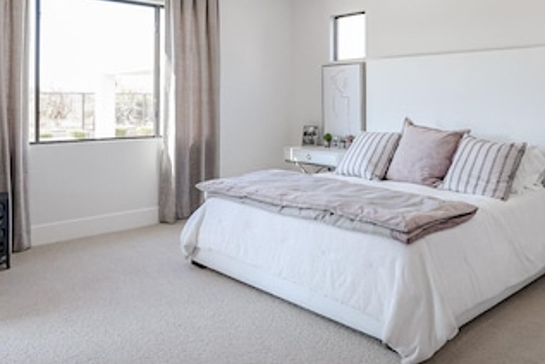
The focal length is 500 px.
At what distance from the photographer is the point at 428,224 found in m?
2.54

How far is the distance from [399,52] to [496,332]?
2.94m

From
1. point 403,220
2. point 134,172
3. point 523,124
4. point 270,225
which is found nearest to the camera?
point 403,220

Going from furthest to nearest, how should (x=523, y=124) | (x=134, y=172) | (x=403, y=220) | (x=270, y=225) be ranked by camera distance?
(x=134, y=172) > (x=523, y=124) > (x=270, y=225) > (x=403, y=220)

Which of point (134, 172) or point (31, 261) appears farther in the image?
point (134, 172)

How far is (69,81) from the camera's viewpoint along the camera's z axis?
471 centimetres

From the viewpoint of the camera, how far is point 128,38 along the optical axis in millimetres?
4984

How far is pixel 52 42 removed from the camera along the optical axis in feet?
14.9

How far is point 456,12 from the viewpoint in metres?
4.28

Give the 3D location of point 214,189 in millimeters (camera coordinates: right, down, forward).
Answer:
(-411, 36, 3714)

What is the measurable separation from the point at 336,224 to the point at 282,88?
3447 mm

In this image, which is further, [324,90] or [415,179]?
[324,90]

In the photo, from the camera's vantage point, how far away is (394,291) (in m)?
2.49

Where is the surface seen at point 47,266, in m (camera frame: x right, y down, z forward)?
(-1.68, 0.61, 4.04)

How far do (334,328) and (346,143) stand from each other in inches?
109

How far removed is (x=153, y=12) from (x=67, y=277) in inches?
107

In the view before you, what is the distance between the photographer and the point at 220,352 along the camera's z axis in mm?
2657

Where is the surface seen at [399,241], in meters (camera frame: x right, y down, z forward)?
(0.64, 0.28, 2.51)

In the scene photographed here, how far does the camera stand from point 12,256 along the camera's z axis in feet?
14.1

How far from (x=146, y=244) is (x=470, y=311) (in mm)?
2798

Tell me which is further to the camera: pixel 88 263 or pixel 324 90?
pixel 324 90

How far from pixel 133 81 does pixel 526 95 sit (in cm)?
367

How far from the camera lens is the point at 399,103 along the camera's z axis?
15.3 feet
